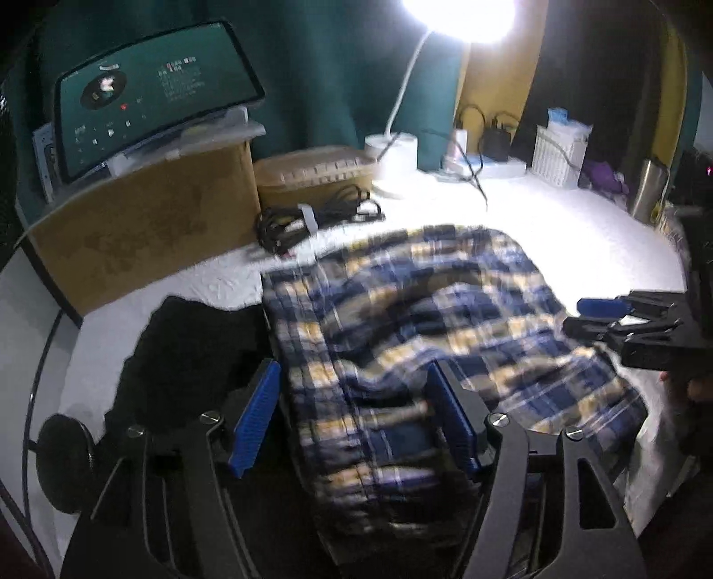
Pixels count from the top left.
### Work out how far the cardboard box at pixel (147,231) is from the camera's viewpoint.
Around 21.0cm.

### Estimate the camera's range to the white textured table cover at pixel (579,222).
Around 33.1cm.

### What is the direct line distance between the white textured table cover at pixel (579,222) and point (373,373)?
Around 45.0cm.

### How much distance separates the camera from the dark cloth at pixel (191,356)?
Around 15.4cm.

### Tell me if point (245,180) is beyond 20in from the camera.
No.

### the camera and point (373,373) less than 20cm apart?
Yes.

